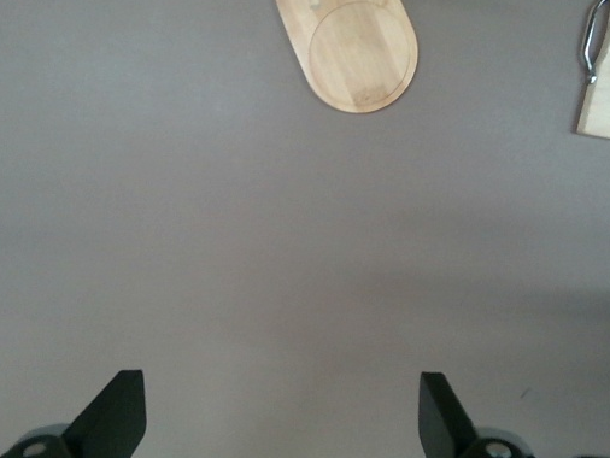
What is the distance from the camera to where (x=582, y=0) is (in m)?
0.54

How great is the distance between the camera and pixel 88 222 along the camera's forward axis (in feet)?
2.02

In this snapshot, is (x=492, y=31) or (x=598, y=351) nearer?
(x=492, y=31)

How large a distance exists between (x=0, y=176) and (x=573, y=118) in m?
0.73

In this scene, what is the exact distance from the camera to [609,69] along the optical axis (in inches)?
21.14

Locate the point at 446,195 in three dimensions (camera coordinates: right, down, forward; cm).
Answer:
(18.0, -4.2, 58.9)

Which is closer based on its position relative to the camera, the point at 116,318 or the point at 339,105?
the point at 339,105

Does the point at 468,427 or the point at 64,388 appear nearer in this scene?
the point at 468,427

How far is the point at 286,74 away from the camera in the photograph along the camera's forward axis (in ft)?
1.87

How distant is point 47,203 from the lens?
24.11 inches

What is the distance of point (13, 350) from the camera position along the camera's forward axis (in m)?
0.65

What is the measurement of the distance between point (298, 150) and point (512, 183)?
0.898 ft

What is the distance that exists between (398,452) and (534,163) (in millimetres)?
435

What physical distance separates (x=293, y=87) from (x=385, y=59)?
0.378 ft

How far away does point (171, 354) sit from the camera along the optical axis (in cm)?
64.5

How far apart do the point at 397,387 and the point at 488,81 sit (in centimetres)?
41.6

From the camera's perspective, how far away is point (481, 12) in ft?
1.80

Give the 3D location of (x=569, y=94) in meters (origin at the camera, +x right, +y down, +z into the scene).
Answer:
(0.323, -0.164, 0.560)

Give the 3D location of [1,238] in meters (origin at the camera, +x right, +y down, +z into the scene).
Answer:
(-0.404, 0.012, 0.624)

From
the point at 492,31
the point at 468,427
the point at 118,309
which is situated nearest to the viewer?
the point at 468,427

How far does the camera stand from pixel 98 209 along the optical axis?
2.004 ft

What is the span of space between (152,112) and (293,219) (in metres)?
0.22

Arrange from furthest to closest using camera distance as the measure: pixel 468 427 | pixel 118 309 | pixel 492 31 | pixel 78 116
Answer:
pixel 118 309 → pixel 78 116 → pixel 492 31 → pixel 468 427
